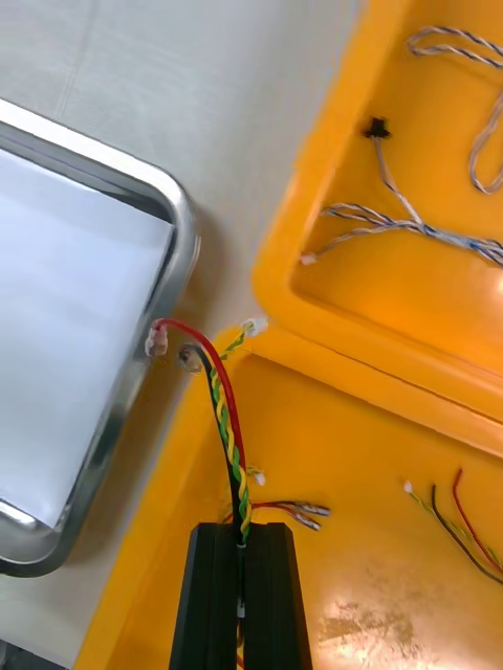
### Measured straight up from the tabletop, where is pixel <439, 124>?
0.0 in

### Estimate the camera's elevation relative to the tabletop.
9.9 in

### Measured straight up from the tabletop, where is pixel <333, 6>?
0.0 in

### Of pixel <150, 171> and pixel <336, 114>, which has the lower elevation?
pixel <150, 171>

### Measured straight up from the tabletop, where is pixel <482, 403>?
2.6 in

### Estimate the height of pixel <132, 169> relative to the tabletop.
1.2 in

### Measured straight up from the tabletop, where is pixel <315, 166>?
2.7 in

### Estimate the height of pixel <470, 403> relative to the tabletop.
2.6 in

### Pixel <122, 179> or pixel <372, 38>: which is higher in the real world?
pixel <372, 38>

